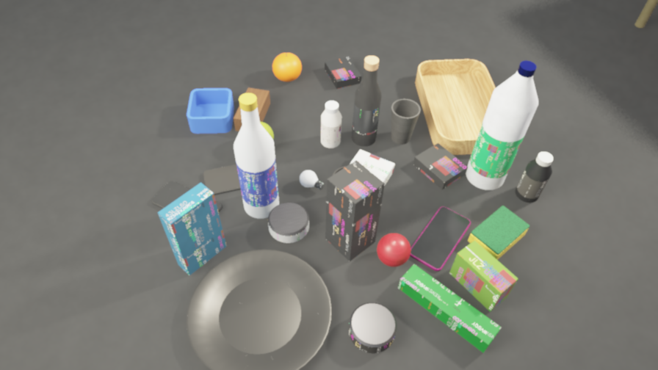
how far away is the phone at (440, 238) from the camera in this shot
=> 41.9 inches
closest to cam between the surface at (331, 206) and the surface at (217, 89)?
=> The surface at (331, 206)
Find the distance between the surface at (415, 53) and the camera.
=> 58.1 inches
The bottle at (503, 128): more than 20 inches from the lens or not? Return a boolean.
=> True
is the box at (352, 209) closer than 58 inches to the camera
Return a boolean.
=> True
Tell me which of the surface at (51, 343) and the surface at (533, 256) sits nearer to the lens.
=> The surface at (51, 343)
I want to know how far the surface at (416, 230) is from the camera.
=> 42.7 inches
